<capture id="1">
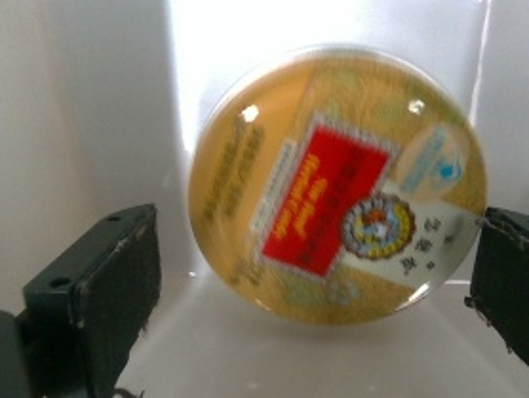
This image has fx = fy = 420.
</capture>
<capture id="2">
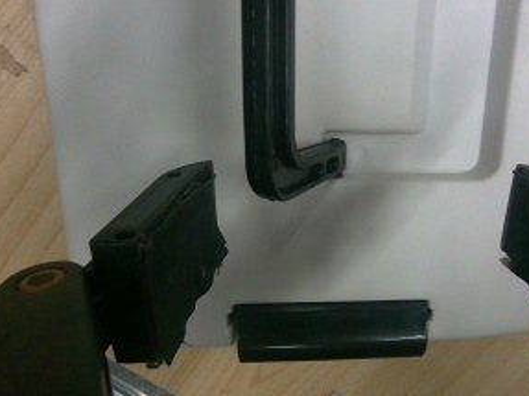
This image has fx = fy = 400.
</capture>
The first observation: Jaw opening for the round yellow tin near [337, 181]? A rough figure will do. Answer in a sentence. The round yellow tin near [337, 181] is roughly 7 cm across.
